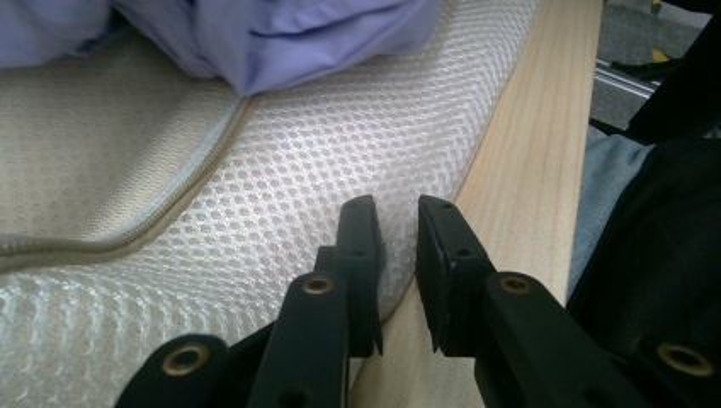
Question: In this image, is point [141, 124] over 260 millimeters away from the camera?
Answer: nope

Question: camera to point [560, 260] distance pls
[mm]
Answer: approx. 124 millimeters

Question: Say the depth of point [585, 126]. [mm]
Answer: approx. 150 millimeters

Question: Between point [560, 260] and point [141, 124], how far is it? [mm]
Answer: approx. 139 millimeters

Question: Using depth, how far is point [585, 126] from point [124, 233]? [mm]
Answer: approx. 166 millimeters

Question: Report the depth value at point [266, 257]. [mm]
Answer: approx. 92 millimeters

